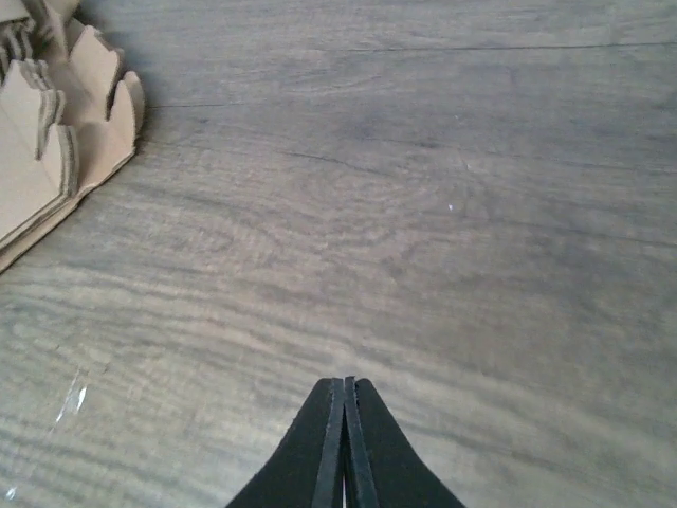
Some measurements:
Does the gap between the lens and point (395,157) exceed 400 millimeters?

nope

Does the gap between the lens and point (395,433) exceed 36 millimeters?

yep

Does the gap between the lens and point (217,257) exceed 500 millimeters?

nope

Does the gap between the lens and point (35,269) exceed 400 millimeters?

nope

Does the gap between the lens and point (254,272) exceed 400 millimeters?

nope

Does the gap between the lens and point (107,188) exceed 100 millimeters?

yep

